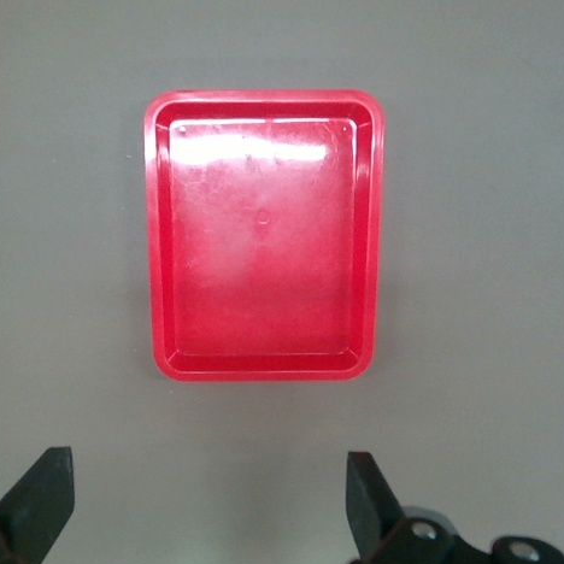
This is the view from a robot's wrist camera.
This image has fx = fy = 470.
(1) Is the target, the red tray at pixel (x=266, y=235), left or right of where the fingers are?
Solution: Right.
(2) Quick check: fingertips to the red tray, along the approach axis, how far? A rough figure will do. Write numbers in words.
Solution: Forty-one centimetres.
(3) Find the gripper-frame vertical offset from the pointing axis to the red tray. A rough figure will do. Write numbers in words.
Solution: Up: eight centimetres.
